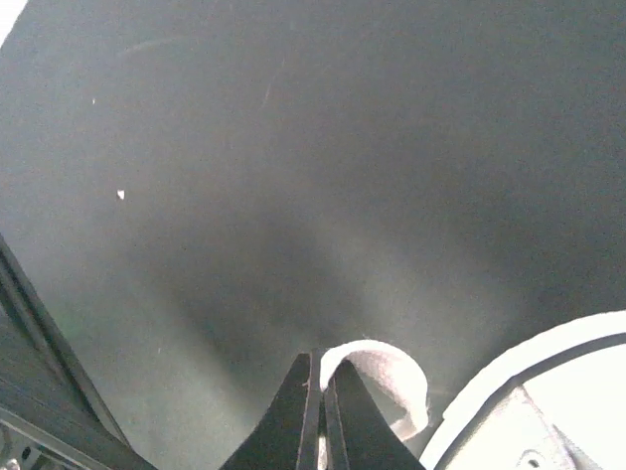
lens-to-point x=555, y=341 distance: 14.2 centimetres
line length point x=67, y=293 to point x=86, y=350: 4.8 centimetres
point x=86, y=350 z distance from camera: 27.0 centimetres
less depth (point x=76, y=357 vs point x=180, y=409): point x=180, y=409
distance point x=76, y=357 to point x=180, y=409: 10.1 centimetres
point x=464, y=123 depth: 18.8 centimetres
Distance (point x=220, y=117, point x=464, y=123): 14.9 centimetres
